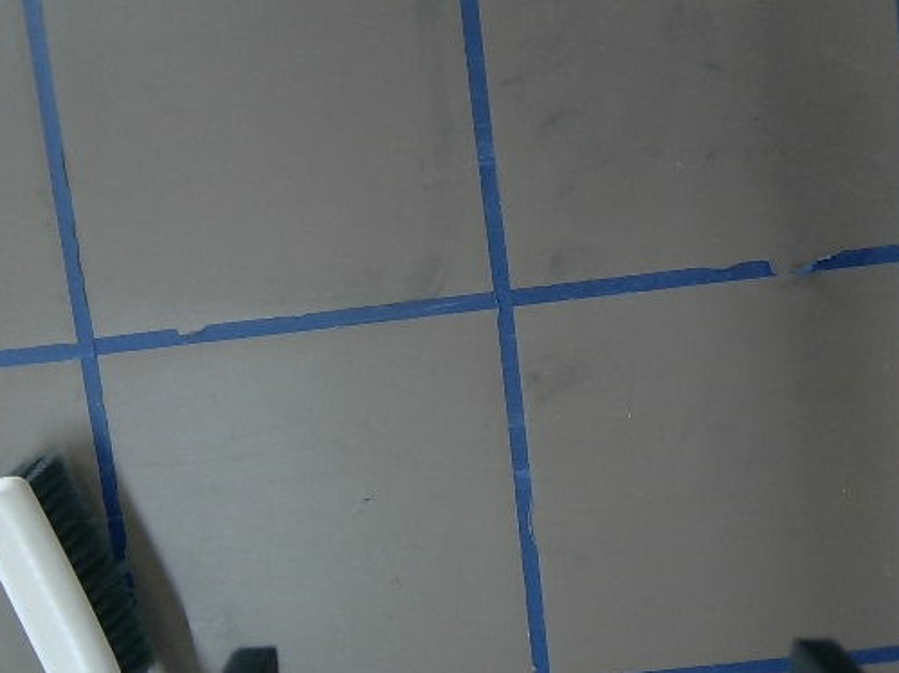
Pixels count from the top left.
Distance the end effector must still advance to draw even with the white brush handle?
11.0 in along the approach axis.
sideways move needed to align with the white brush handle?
9.7 in to the left.
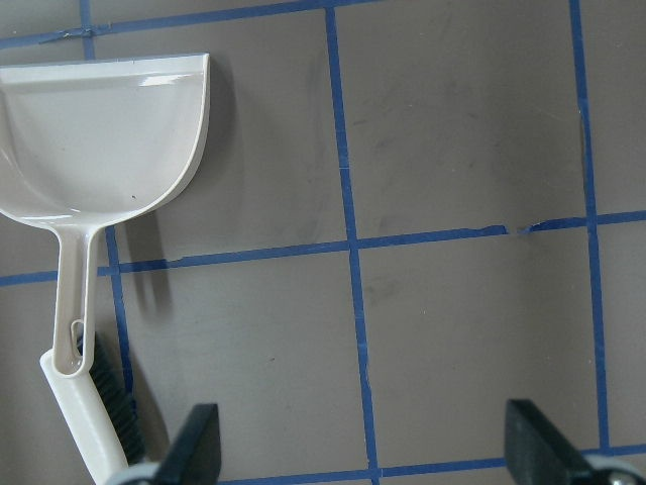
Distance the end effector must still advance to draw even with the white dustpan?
12.5 in along the approach axis.
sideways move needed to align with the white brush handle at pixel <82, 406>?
9.4 in to the left.
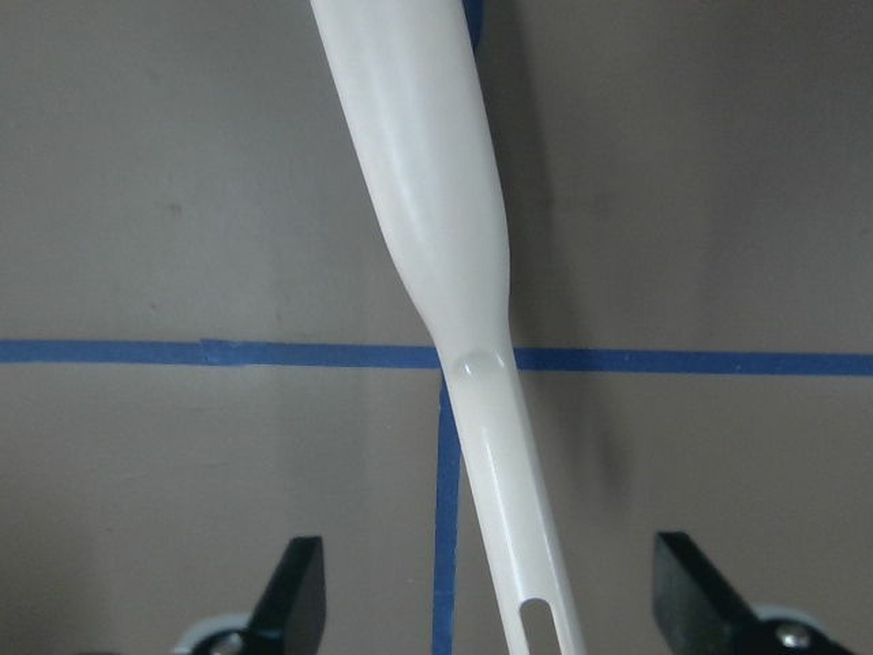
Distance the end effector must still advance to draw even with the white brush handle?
0.8 in along the approach axis.
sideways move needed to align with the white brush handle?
0.9 in to the left.
